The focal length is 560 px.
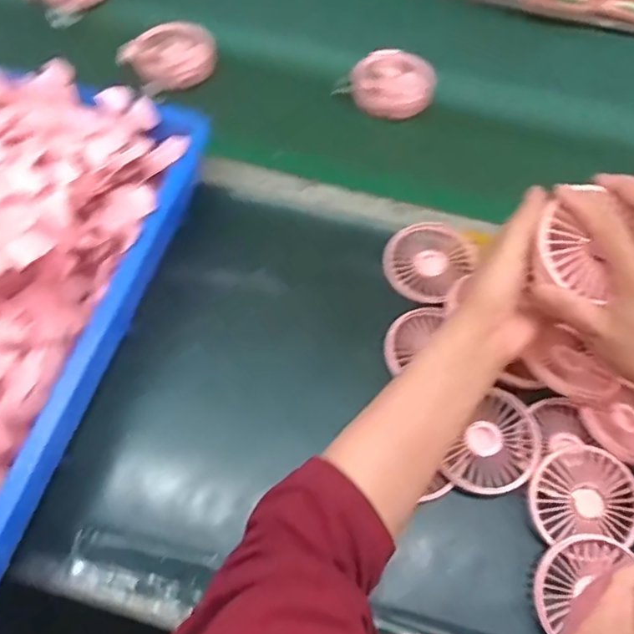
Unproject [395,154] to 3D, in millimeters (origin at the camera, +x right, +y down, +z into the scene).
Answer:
(94, -195, 668)

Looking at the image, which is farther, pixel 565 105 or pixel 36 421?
pixel 565 105

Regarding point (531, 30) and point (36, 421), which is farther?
point (531, 30)

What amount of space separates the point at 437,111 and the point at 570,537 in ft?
1.551

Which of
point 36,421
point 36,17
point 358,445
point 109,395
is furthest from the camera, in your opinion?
point 36,17

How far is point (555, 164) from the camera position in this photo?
64.3 centimetres

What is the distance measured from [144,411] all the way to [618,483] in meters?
0.410

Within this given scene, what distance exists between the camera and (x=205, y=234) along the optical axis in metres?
0.550

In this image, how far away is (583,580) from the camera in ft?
1.404

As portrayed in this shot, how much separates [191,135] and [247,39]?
0.385 meters

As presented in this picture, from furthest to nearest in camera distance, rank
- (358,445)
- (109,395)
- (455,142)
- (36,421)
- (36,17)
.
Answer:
1. (36,17)
2. (455,142)
3. (109,395)
4. (36,421)
5. (358,445)

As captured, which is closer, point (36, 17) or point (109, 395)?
point (109, 395)

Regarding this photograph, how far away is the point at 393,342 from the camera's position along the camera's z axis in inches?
20.22

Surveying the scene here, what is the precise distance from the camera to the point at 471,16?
79.4 centimetres

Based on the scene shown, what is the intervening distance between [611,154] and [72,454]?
26.00 inches

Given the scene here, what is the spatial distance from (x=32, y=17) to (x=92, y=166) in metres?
0.398

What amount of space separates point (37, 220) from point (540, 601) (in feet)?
1.589

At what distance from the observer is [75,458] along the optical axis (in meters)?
0.478

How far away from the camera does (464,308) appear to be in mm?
393

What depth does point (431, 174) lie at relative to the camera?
0.662 metres

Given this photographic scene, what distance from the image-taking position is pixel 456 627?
43.1 cm

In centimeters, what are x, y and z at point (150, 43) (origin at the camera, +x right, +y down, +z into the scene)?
(-20.2, -33.3, 68.5)

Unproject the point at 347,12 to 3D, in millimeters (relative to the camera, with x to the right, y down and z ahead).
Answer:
(47, -460, 842)
